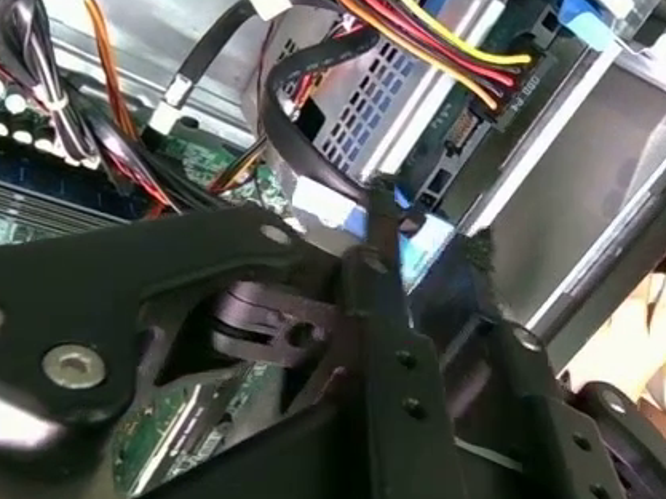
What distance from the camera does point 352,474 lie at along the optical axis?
74 millimetres

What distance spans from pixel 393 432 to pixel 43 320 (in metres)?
0.042

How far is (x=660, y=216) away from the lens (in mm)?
208

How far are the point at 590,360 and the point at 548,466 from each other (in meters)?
0.451

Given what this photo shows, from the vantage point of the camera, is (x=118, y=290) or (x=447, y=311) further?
(x=447, y=311)

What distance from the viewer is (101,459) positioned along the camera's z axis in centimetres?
7.0

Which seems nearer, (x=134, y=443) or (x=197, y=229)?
(x=197, y=229)

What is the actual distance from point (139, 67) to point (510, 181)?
0.602 ft

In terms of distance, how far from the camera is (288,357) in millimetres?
109

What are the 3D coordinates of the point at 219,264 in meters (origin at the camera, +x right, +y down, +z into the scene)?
(-0.017, 0.002, 0.095)

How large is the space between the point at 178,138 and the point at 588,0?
19.7cm

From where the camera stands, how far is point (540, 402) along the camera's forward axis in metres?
0.096

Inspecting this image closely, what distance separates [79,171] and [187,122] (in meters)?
0.055

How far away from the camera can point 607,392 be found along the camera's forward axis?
0.380 ft

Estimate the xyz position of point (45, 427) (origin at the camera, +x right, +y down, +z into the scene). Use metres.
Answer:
(-0.029, 0.018, 0.063)

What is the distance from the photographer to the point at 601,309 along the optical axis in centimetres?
22.5

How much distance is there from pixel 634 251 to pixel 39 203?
0.781 feet

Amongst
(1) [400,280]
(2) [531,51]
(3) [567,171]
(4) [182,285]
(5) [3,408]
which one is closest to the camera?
(5) [3,408]

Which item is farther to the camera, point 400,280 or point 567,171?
point 567,171

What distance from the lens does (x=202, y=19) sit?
295mm

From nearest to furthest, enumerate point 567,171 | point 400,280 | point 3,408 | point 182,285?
1. point 3,408
2. point 182,285
3. point 400,280
4. point 567,171

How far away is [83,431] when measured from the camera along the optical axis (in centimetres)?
6.5

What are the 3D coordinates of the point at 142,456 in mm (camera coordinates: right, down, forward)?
(-99, 108, 329)
